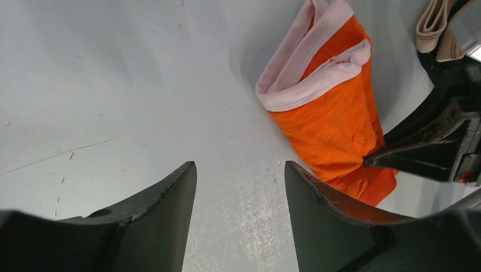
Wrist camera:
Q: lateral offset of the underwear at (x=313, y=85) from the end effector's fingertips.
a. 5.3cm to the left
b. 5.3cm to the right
b
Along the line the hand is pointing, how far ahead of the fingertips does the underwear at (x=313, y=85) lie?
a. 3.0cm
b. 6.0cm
b
